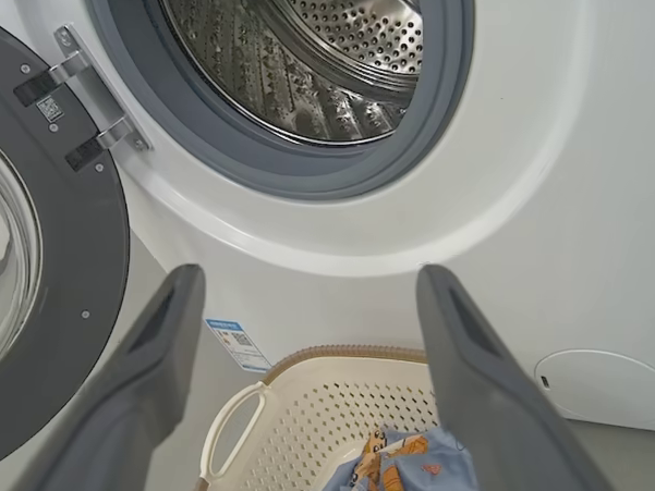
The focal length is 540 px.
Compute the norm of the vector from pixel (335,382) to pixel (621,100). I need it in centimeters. 36.3cm.
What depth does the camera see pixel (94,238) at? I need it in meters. 0.458m.
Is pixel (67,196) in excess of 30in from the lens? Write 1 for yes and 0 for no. 0
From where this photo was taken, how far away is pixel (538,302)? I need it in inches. 15.7in.
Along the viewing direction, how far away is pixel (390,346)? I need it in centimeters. 48.5cm.
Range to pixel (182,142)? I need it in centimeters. 45.0cm.
